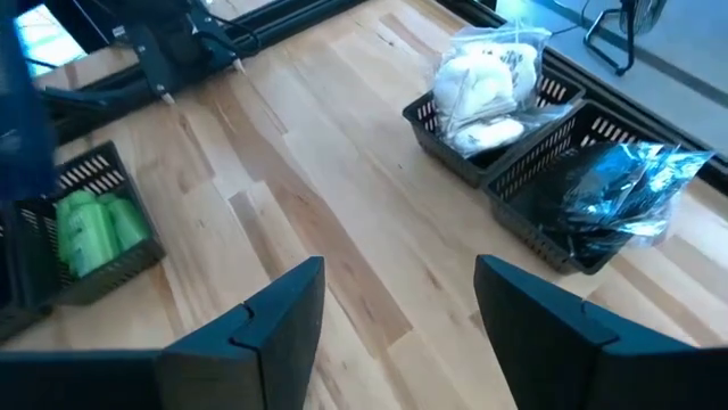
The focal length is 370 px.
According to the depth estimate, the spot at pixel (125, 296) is 36cm from the camera.
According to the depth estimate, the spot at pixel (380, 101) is 47cm from the camera.
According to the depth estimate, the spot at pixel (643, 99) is 148cm from the camera.
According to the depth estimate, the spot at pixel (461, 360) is 30cm from the camera.
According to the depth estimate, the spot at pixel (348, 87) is 49cm from the camera.
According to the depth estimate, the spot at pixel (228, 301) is 35cm from the camera.
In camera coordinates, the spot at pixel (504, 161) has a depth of 34cm.
